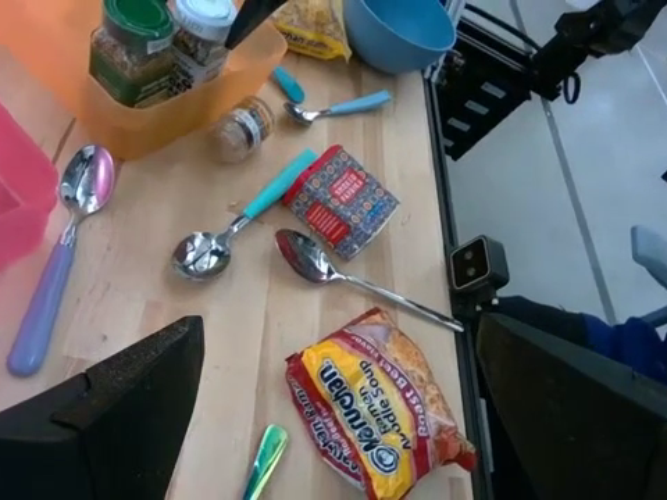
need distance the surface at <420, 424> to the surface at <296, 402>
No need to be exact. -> Roughly 9 cm
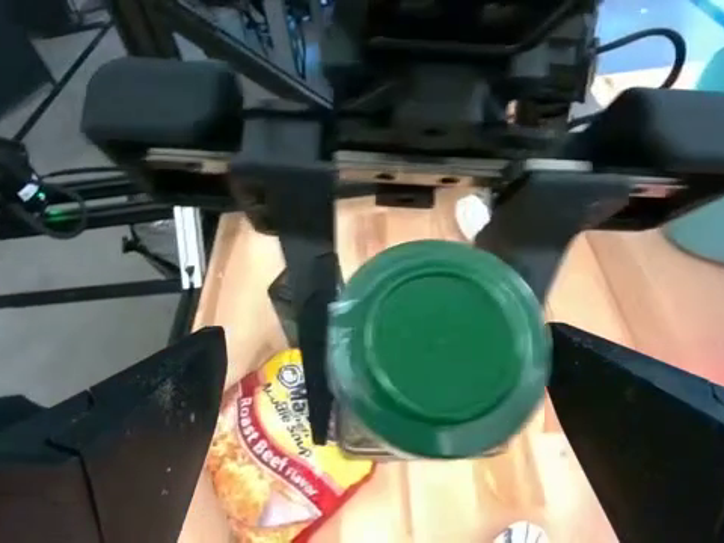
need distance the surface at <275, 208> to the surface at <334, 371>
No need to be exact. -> Roughly 5 cm
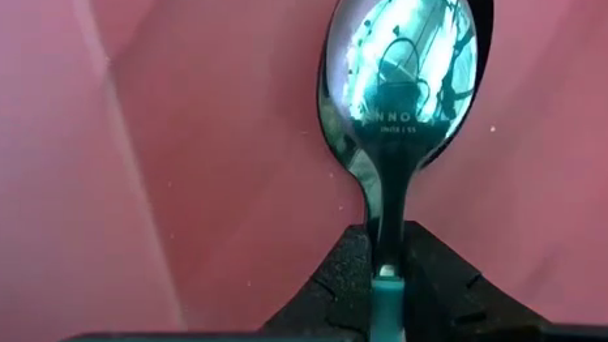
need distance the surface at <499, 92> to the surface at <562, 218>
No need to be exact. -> Roughly 5 cm
